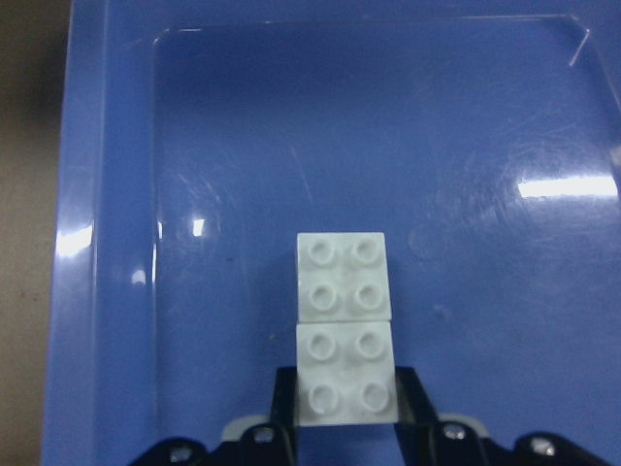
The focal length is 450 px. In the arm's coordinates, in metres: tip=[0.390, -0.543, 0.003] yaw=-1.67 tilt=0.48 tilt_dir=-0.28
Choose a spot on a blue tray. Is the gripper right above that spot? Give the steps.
Blue tray: pixel (106, 291)
Where the gripper would land: (346, 398)
Error right in the picture ≈ -0.082 m
Error up in the picture ≈ 0.033 m
Picture right, in the arm's axes = (cos(yaw), sin(yaw)) = (cos(-1.67), sin(-1.67)) = (-0.099, -0.995)
Picture up, in the arm's axes = (-sin(yaw), cos(yaw)) = (0.995, -0.099)
Move = error right × picture right + error up × picture up = -0.082 × (-0.099, -0.995) + 0.033 × (0.995, -0.099) = (0.041, 0.078) m
Target = tip + move = (0.390, -0.543) + (0.041, 0.078) = (0.431, -0.465) m
Distance to move = √(0.041² + 0.078²) = 0.088 m
Lined up (within 0.02 m)? 0.088 ≥ 0.02, so no
